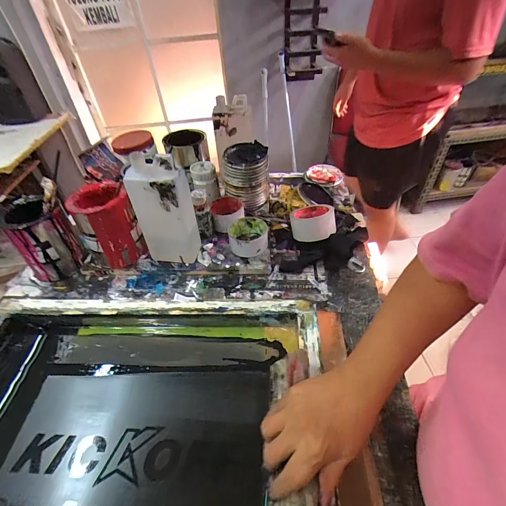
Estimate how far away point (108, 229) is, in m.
0.566
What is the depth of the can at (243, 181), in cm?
72.5
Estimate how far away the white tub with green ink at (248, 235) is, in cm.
64.5
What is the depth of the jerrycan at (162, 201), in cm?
57.1
